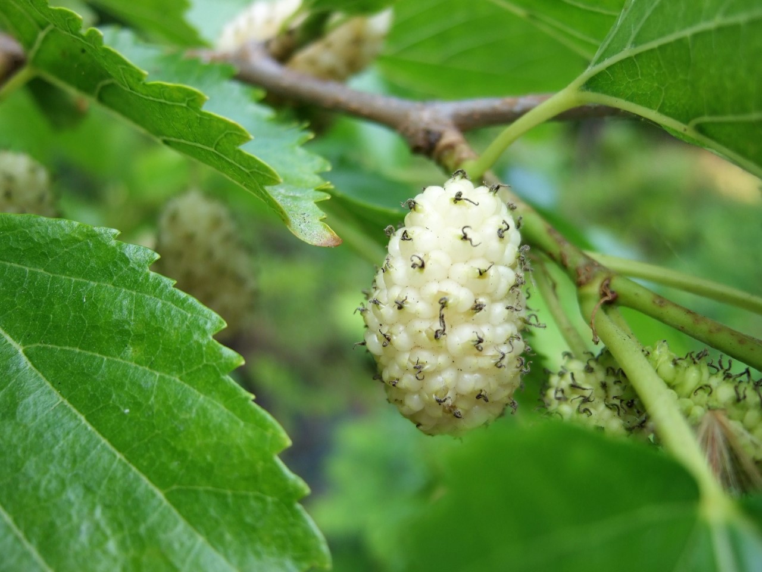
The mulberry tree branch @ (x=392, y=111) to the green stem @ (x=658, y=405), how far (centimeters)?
5.0
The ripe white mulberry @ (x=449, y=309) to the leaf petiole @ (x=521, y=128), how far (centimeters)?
2.0
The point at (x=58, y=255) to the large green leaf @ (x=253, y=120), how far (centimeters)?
2.5
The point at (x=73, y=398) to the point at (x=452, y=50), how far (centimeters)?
8.6
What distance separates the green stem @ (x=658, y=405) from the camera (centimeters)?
7.5
